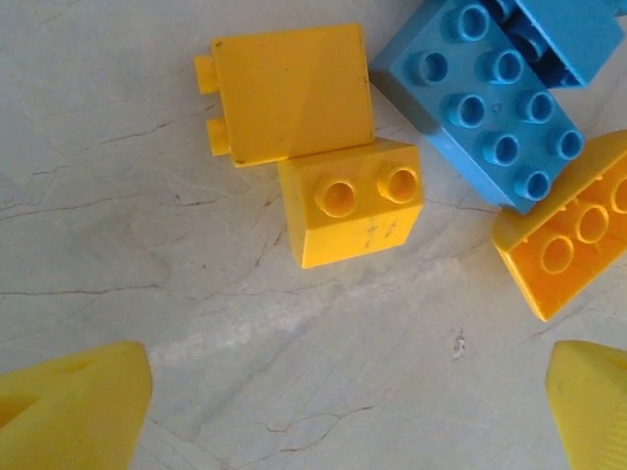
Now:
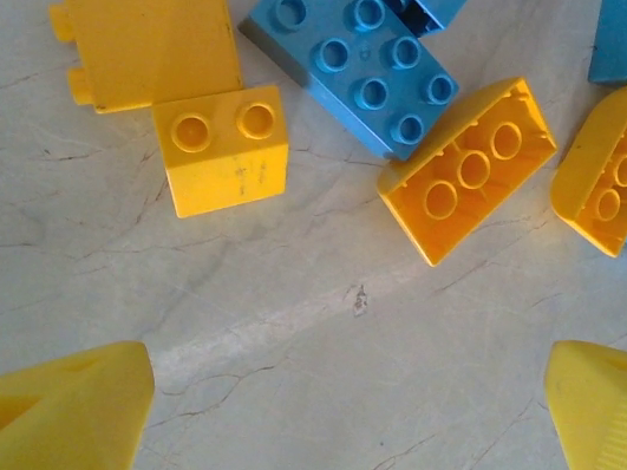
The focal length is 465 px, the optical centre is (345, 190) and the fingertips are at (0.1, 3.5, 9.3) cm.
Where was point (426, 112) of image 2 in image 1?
[552, 166]
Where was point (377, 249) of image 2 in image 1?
[480, 294]
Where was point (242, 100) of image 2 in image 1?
[384, 162]
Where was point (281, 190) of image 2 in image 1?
[401, 242]
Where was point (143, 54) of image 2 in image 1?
[283, 109]
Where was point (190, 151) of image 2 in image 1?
[335, 216]
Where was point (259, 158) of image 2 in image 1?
[392, 218]
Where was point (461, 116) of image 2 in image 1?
[584, 169]
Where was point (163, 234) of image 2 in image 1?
[279, 278]
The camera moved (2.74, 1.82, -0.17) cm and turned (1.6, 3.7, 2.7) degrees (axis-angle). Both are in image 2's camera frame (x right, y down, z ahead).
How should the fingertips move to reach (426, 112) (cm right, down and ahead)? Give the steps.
In image 1: (552, 166)
Lens distortion: small
Without the rotation = (552, 166) rotated by (-1.6, -3.7, -2.7) degrees = (516, 171)
Parallax in x = 516 − 426 = 90 px
Pixels from centre = 516 − 345 = 171 px
Depth = (focal length × move right − pixels from centre × move ahead) ÷ parallax = (465 × 2.74 − 171 × (-0.17)) ÷ 90 = (1274.1 − (-29.07)) ÷ 90 = 1303.17 ÷ 90 = 14.5 cm
Right of the camera = (x − centre x) × depth ÷ focal length = (426 − 345) × 14.5 ÷ 465 = 2.5 cm
Down from the camera = (y − centre y) × depth ÷ focal length = (112 − 190) × 14.5 ÷ 465 = -2.4 cm
From the fingertips = (right, down, depth) − fingertips = (2.5, -2.4, 14.5) − (0.1, 3.5, 9.3) = (2.4, -5.9, 5.2) cm
Between the fingers? no
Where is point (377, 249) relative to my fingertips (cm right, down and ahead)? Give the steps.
In image 1: (480, 294)
Lens distortion: small
Without the rotation = (480, 294) rotated by (-1.6, -3.7, -2.7) degrees = (454, 300)
Parallax in x = 454 − 377 = 77 px
Pixels from centre = 454 − 345 = 109 px
Depth = (focal length × move right − pixels from centre × move ahead) ÷ parallax = (465 × 2.74 − 109 × (-0.17)) ÷ 77 = (1274.1 − (-18.53)) ÷ 77 = 1292.63 ÷ 77 = 16.8 cm
Right of the camera = (x − centre x) × depth ÷ focal length = (377 − 345) × 16.8 ÷ 465 = 1.2 cm
Down from the camera = (y − centre y) × depth ÷ focal length = (249 − 190) × 16.8 ÷ 465 = 2.1 cm
From the fingertips = (right, down, depth) − fingertips = (1.2, 2.1, 16.8) − (0.1, 3.5, 9.3) = (1.1, -1.4, 7.5) cm
Between the fingers? no
